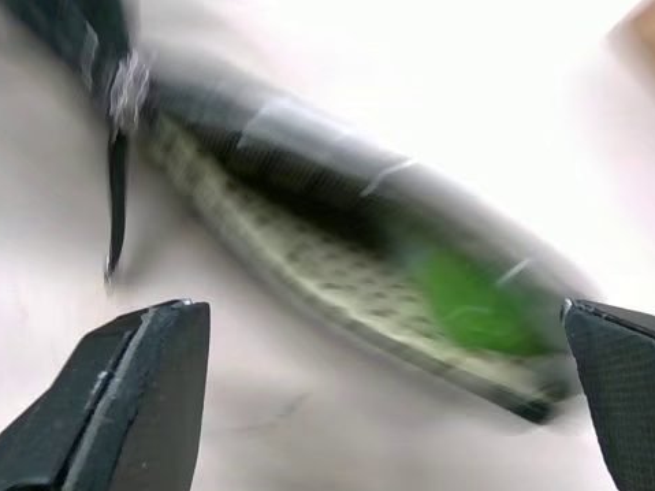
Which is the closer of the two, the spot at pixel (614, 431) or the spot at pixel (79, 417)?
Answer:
The spot at pixel (79, 417)
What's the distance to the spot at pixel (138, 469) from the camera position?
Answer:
62 mm
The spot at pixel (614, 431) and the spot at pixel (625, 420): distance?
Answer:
4 mm
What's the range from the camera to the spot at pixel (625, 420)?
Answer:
81 mm
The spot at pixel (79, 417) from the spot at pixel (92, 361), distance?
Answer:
10 mm
